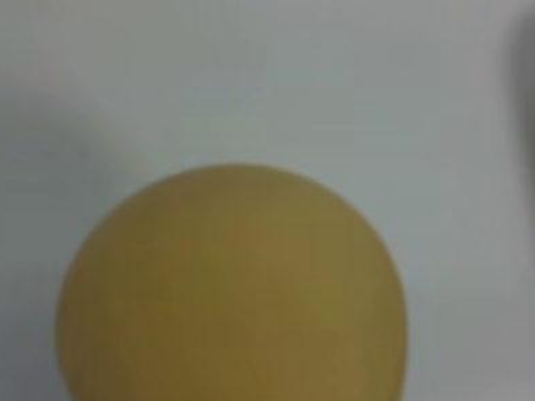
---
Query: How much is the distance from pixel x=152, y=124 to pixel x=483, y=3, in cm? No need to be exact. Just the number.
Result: 10
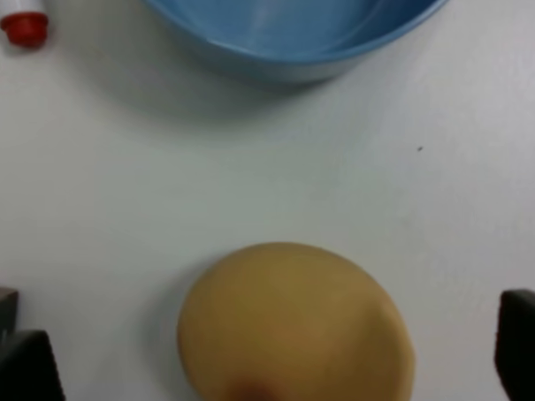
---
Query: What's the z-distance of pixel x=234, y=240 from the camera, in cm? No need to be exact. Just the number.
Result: 21
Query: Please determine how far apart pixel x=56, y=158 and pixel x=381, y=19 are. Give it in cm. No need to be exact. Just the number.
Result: 13
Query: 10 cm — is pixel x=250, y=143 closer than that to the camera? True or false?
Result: False
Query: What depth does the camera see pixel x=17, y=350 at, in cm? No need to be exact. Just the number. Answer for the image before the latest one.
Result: 22
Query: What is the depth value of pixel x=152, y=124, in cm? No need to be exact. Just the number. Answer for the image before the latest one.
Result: 23
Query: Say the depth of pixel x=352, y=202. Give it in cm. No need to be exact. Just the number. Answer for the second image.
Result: 21
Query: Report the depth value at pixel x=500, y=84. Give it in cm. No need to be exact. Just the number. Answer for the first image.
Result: 23
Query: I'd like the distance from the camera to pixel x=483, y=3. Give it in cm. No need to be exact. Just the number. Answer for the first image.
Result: 23
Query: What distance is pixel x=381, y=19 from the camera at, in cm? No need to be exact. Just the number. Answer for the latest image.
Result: 20
